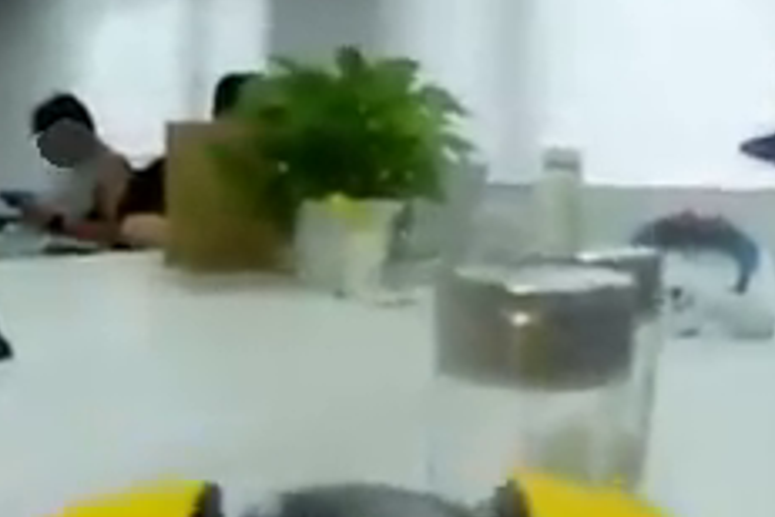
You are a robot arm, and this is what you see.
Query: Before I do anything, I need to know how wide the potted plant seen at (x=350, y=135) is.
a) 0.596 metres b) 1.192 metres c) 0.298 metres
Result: c)
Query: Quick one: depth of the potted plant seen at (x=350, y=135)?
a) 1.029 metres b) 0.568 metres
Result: a)
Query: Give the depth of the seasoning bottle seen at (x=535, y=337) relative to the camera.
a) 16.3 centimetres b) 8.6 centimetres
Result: a)
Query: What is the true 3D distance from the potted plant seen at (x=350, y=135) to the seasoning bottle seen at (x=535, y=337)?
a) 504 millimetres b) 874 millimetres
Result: b)
